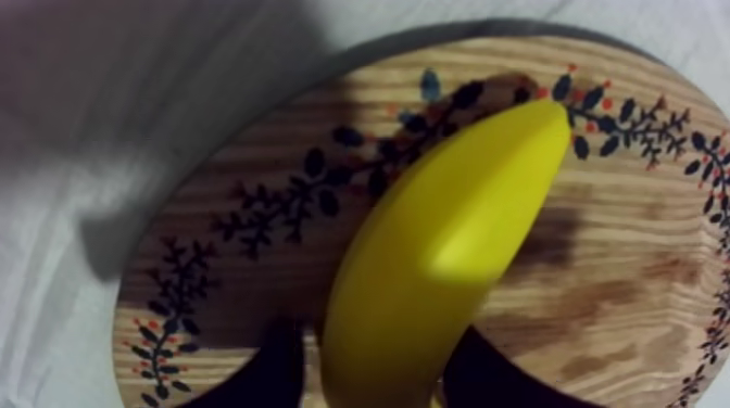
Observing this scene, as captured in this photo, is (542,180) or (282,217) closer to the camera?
(542,180)

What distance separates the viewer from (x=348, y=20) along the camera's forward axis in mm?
100

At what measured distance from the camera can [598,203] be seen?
120mm

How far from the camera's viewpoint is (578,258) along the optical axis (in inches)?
5.13

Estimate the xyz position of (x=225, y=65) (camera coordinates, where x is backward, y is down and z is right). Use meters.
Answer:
(-0.102, -0.038, -0.037)

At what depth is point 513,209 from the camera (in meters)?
0.077

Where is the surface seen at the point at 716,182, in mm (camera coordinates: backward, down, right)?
(-119, -10, 135)

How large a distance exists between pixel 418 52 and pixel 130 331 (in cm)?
12.7

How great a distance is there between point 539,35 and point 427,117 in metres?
0.042

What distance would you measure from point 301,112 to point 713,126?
13.8 centimetres

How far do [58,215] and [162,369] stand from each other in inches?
2.65

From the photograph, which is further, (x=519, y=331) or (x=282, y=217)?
(x=519, y=331)

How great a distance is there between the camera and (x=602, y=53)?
0.096 metres

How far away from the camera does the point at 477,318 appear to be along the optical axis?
139mm

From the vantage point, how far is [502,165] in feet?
0.251

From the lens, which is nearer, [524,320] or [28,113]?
[28,113]

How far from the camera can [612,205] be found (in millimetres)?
121

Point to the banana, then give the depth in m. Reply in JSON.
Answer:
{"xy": [445, 250], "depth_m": 0.076}

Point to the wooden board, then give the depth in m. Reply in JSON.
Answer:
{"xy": [608, 271], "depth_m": 0.134}
